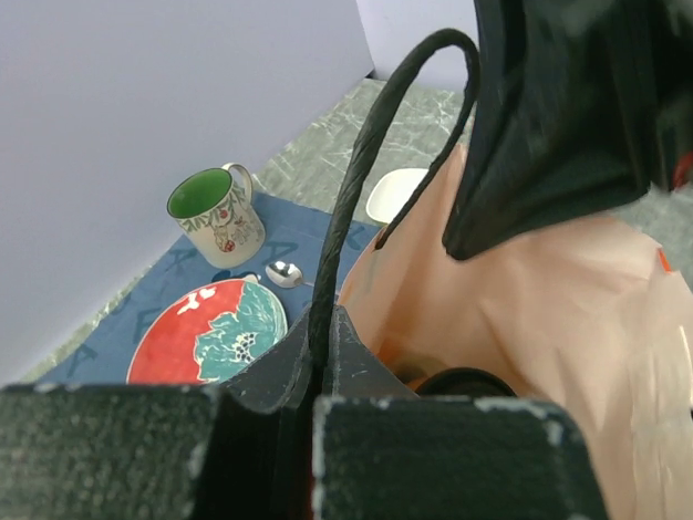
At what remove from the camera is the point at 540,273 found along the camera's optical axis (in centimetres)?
24.5

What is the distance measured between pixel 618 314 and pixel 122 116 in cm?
64.9

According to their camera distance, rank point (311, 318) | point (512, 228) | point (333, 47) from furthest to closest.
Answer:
point (333, 47), point (512, 228), point (311, 318)

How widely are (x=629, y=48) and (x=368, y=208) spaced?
47.2cm

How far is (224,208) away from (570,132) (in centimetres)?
50.9

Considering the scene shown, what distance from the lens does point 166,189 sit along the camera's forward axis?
2.297 feet

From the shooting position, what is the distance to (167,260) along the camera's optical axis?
0.700 metres

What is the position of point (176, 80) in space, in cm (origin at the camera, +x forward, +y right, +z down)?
(64.7, -25.5, -27.0)

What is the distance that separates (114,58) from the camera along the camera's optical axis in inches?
22.83

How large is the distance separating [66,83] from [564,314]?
63.0 centimetres

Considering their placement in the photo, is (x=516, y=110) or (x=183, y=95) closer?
(x=516, y=110)

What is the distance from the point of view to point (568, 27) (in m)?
0.104

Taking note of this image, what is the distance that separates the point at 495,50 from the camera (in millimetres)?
138

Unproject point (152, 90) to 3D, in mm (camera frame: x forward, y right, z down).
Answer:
(629, -284, -248)

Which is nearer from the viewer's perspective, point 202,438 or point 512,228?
point 202,438

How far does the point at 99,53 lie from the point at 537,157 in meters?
0.623

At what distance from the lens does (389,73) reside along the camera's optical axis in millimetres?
905

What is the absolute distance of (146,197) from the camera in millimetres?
681

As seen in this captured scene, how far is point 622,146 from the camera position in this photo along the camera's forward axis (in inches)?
5.49

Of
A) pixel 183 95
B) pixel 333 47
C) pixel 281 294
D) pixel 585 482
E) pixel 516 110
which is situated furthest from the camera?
pixel 333 47

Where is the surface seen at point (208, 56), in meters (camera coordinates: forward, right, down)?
(0.669, -0.214, -0.315)

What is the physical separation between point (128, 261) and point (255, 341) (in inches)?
12.13

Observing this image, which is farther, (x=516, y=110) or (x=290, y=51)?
(x=290, y=51)
